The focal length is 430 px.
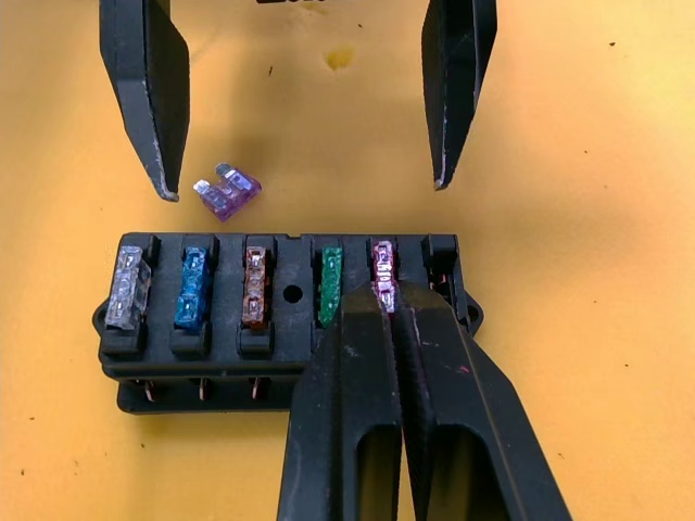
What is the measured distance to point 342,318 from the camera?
8.0 centimetres

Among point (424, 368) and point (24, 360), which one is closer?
point (424, 368)

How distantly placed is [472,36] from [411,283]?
7.1 cm

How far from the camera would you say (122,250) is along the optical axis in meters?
0.11

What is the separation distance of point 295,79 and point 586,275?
0.13 metres

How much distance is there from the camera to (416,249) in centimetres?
11.4

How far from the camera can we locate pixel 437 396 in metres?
0.06

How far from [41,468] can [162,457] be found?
3.1cm

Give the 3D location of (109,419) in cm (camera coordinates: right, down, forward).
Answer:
(-6.8, 4.6, 12.0)

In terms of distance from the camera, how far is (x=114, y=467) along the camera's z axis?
11.5cm

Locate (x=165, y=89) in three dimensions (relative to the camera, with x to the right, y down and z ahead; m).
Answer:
(-0.051, -0.046, 0.118)

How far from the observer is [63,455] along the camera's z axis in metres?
0.12

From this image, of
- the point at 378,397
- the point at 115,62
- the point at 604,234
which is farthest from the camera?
the point at 604,234

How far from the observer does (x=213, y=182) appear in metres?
0.15

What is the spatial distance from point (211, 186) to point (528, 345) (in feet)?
0.39

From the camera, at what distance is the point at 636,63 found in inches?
7.50

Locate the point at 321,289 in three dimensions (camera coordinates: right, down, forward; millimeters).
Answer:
(-6, 8, 110)

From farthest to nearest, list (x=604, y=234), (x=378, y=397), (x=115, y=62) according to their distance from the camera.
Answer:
(x=604, y=234) > (x=115, y=62) > (x=378, y=397)

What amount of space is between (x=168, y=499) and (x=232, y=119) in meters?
0.13

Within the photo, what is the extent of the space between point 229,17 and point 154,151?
0.11 meters

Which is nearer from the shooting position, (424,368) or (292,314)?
(424,368)

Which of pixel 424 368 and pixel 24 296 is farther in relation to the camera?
pixel 24 296

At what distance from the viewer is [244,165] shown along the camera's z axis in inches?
6.14
